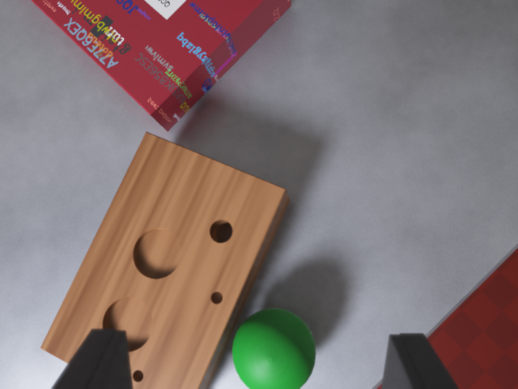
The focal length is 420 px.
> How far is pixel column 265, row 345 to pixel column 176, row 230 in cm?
7 centimeters.
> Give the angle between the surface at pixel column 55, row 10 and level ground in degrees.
0°.
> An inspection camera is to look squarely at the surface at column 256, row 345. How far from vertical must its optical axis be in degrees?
24°.
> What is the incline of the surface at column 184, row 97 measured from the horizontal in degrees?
90°.
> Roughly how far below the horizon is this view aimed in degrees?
77°.
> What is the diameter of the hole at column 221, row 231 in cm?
1 centimeter.
